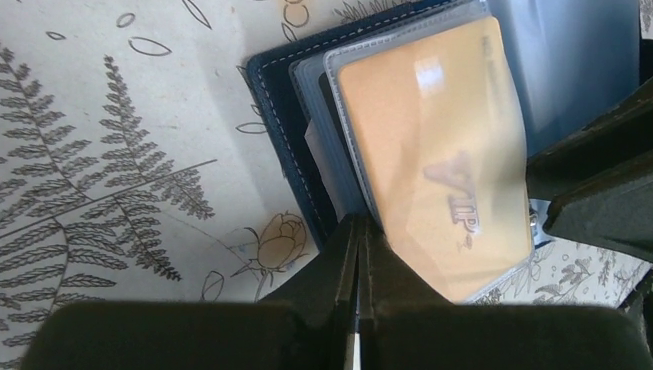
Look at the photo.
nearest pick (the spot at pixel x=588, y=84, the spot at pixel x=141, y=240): The spot at pixel x=141, y=240
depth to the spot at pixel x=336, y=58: 11 centimetres
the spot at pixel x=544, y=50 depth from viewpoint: 14 centimetres
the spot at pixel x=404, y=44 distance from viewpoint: 11 centimetres
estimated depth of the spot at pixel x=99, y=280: 11 centimetres
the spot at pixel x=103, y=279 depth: 12 centimetres
